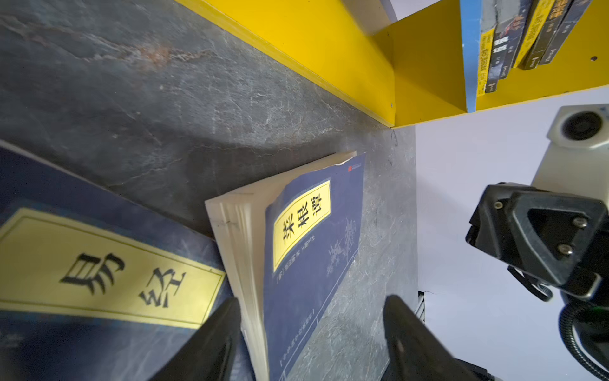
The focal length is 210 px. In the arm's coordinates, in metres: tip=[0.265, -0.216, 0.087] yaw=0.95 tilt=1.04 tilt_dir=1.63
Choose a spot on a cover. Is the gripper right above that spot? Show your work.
Cover: at (314, 216)
Spot straight below the gripper: (245, 291)
Error right in the image ≈ 0.061 m
Error up in the image ≈ 0.038 m
Image right, in the arm's axes = (cos(yaw), sin(yaw)) = (cos(0.95), sin(0.95)) = (0.582, 0.813)
Image up, in the arm's axes = (-sin(yaw), cos(yaw)) = (-0.813, 0.582)
Move = error right · image right + error up · image up = 0.061 · (0.582, 0.813) + 0.038 · (-0.813, 0.582) = (0.005, 0.072) m
New position = tip + move = (0.265, -0.216) + (0.005, 0.072) = (0.270, -0.144) m
Distance to move = √(0.005² + 0.072²) = 0.072 m
Lined up (within 0.02 m)? 0.072 ≥ 0.02, so no
